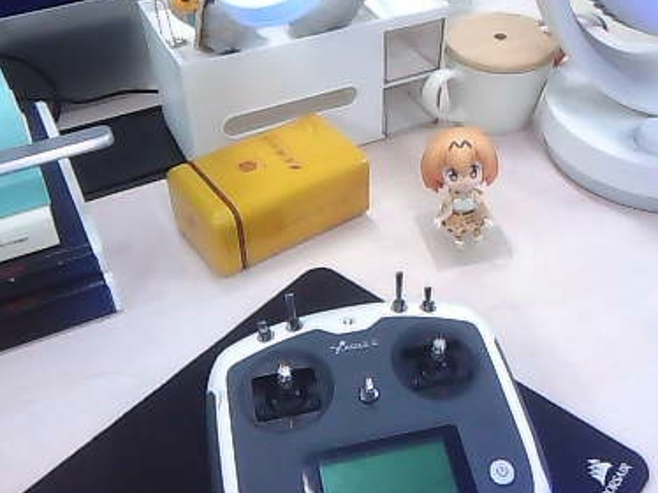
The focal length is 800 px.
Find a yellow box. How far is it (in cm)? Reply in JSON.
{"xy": [273, 189], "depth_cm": 58.5}
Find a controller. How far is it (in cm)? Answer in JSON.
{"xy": [375, 414], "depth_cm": 43.8}
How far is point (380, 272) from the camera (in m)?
0.60
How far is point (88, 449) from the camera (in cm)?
48.1
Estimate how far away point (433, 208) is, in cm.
66.2
